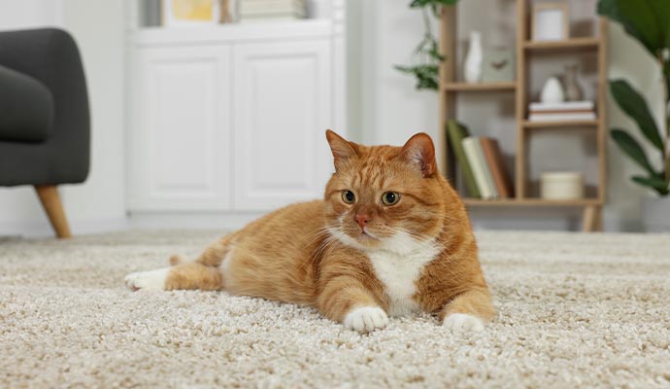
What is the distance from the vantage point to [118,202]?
3.27 metres

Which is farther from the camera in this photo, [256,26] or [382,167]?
[256,26]

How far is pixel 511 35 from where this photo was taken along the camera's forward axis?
11.0 feet

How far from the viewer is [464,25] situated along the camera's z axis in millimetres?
3387

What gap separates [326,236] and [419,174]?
185 millimetres

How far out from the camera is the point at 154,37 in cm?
332

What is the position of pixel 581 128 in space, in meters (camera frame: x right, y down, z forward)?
(1.23, -0.33, 3.22)

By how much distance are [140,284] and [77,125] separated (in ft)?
4.19

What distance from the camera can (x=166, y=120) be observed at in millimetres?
3355

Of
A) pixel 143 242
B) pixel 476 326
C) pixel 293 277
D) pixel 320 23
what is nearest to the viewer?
pixel 476 326

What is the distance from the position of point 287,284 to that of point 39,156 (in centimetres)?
133

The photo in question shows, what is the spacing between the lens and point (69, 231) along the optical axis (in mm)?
2357

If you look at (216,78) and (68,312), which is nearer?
(68,312)

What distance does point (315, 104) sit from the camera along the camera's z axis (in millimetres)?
3215

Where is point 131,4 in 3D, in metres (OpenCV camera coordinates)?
(-1.06, -0.99, 3.35)

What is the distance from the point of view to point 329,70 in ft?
10.4

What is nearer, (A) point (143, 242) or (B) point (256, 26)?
(A) point (143, 242)

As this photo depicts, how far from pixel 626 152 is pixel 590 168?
37 cm

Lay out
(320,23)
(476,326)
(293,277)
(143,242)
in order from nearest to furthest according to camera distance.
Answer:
(476,326) → (293,277) → (143,242) → (320,23)

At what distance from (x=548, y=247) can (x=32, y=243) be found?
168cm

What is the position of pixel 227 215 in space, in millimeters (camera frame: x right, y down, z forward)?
(-550, 107, 3297)

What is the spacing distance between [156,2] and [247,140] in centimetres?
104

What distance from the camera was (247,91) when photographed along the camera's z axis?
3.27 m
